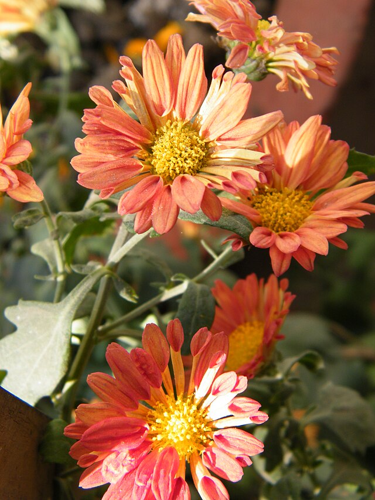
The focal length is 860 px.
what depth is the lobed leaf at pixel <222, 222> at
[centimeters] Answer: about 21 cm
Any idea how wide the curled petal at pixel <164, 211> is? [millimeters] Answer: about 6 mm
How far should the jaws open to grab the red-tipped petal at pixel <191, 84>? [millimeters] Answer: about 7 mm
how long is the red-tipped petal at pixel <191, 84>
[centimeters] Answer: about 2 cm
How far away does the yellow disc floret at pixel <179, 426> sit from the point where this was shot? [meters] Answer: about 0.22 m
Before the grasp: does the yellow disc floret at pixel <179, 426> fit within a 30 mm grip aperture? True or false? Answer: true
